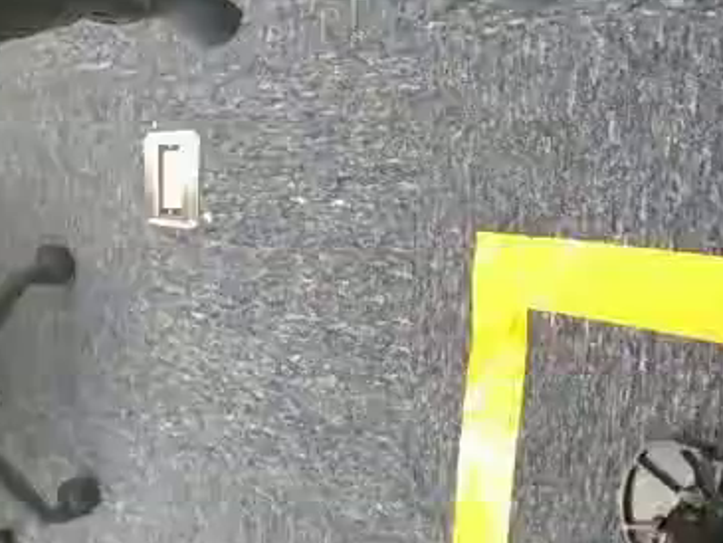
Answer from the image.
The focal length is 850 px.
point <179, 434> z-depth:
993 millimetres
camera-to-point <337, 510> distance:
811 millimetres
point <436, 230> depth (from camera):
706 millimetres
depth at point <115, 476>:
1106 millimetres
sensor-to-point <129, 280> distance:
1047 millimetres
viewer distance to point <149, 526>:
1055 millimetres
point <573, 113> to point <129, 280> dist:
630 millimetres
